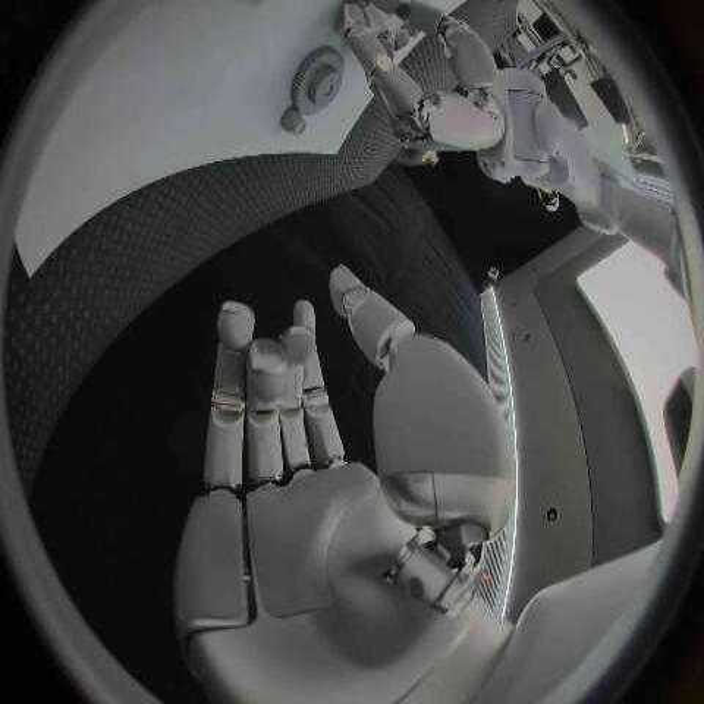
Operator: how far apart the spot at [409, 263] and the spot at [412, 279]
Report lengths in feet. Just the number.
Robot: 0.4
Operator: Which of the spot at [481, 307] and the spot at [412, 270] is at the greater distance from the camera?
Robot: spot at [481, 307]
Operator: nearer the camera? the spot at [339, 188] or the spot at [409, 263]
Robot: spot at [339, 188]
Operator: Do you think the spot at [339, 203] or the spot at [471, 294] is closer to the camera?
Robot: spot at [339, 203]
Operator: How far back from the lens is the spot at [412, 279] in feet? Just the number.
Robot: 4.6
